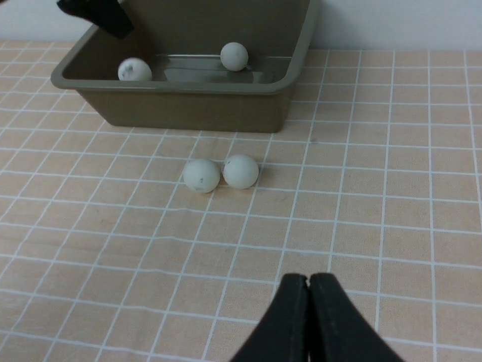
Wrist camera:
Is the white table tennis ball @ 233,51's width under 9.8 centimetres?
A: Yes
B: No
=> A
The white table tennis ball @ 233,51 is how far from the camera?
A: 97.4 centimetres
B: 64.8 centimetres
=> B
